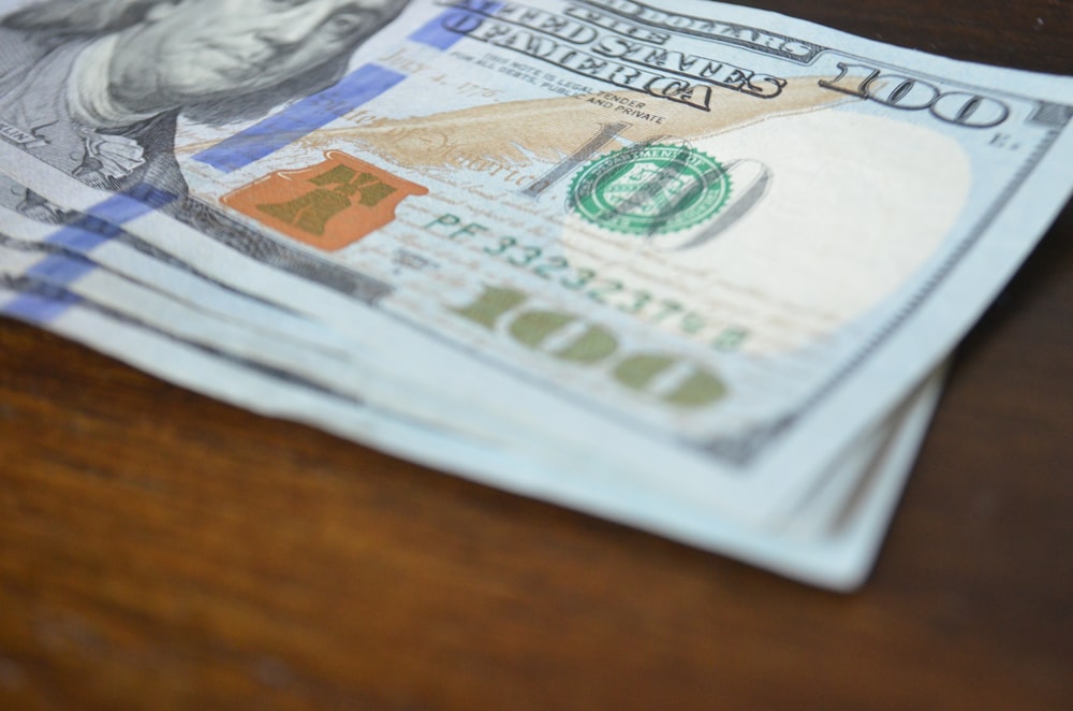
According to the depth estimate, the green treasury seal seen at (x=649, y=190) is 14.4 cm from the camera.
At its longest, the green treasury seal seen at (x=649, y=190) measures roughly 1.6 cm.
